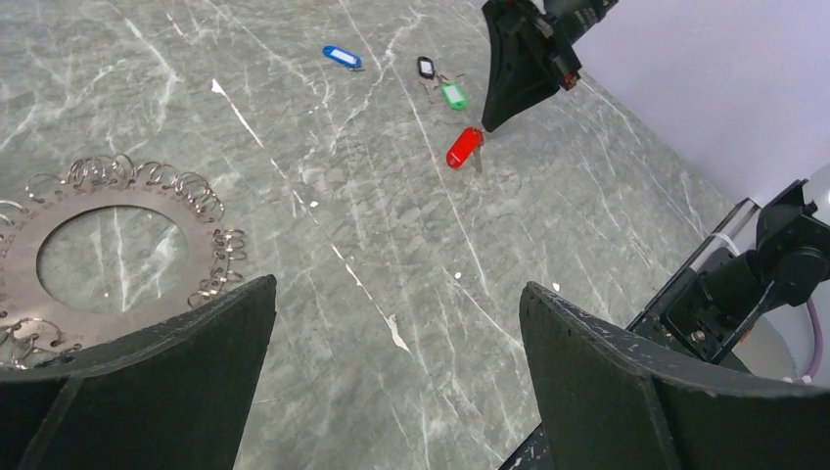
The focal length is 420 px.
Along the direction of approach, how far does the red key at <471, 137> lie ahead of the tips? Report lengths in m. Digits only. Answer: 0.285
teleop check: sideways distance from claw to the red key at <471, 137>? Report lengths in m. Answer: right: 0.064
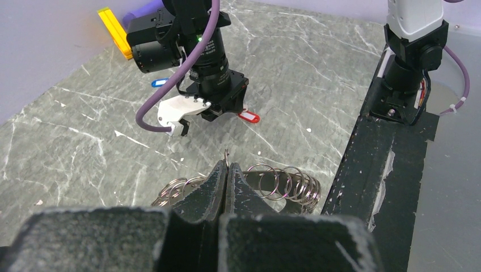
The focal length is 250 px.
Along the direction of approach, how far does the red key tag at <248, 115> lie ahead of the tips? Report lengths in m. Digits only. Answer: 0.264
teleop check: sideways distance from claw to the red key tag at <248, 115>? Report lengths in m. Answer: right: 0.020
